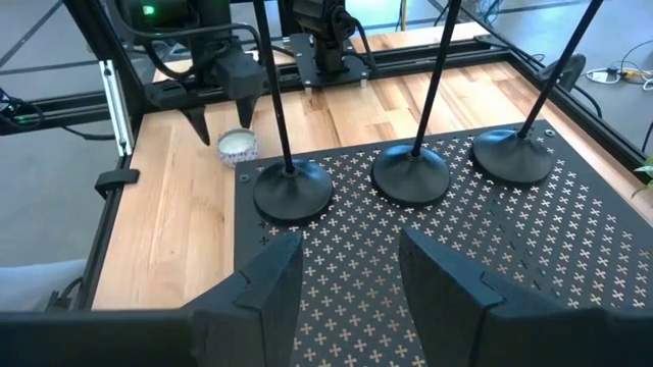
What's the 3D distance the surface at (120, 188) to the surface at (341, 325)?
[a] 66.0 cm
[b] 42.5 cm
b
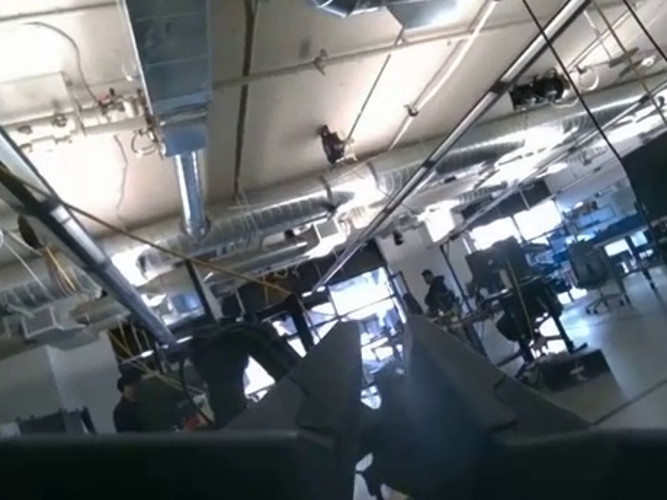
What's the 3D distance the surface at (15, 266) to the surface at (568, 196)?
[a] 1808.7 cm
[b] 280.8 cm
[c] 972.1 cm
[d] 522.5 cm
d
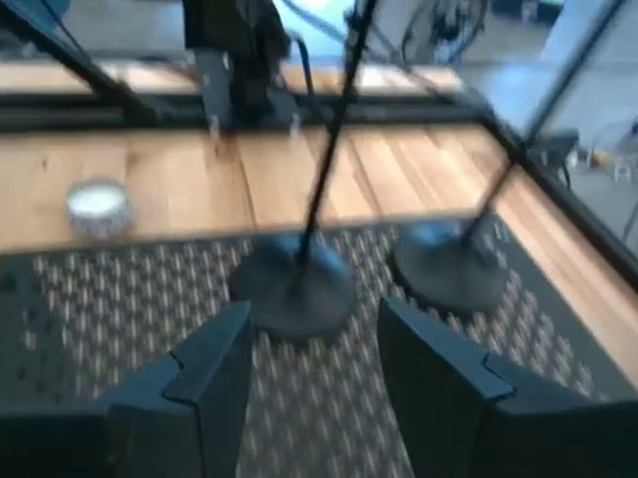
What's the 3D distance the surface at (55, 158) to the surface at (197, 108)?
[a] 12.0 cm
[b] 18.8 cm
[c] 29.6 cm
b
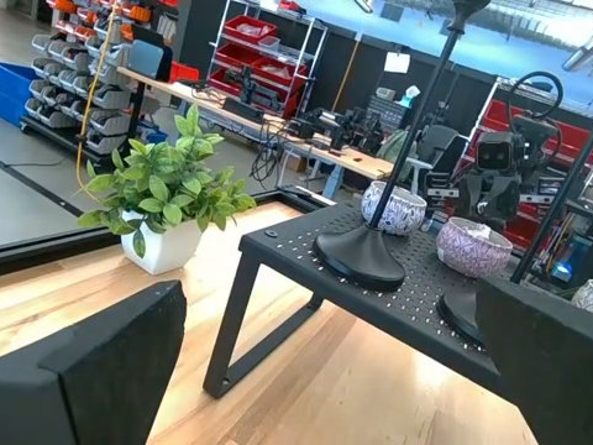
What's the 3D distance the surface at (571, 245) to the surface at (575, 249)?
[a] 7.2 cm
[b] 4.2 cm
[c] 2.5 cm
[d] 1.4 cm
b
